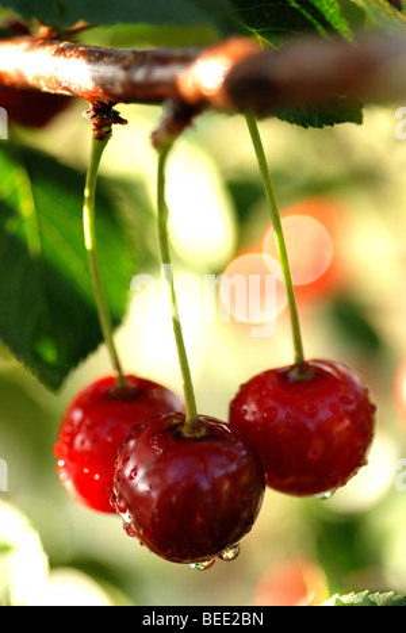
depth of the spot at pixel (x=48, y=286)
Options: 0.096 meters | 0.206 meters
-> 0.206 meters
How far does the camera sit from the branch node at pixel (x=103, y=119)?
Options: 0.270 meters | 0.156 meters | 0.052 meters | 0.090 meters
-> 0.156 meters
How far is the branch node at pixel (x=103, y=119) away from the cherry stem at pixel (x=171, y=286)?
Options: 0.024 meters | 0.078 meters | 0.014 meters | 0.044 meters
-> 0.024 meters
